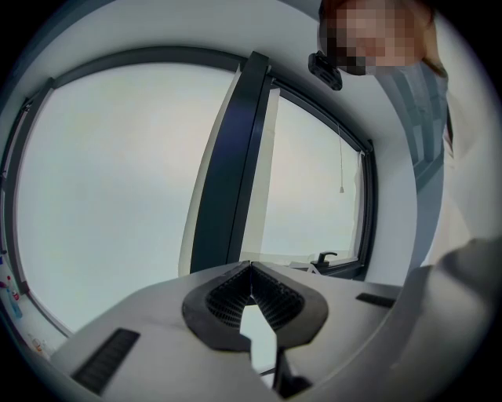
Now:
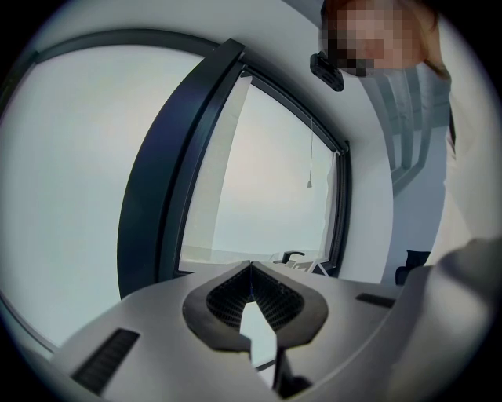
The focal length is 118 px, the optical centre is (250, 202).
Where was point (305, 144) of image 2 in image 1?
[333, 149]
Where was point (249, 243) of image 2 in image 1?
[290, 245]
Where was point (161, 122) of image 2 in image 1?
[220, 144]
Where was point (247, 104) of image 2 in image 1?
[279, 117]
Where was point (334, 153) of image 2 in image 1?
[359, 154]
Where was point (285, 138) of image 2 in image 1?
[315, 146]
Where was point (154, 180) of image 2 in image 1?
[223, 198]
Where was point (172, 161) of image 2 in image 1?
[237, 180]
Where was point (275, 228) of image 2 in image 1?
[312, 230]
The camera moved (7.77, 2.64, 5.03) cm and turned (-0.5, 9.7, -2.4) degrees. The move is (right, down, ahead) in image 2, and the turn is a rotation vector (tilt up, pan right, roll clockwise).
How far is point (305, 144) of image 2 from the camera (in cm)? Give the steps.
Match in image 1: (333, 149)
Lens distortion: too large to triangulate
Depth ≈ 55.1 cm
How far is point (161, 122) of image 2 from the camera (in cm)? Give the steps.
Match in image 1: (220, 144)
Lens distortion: too large to triangulate
Depth ≈ 17.5 cm
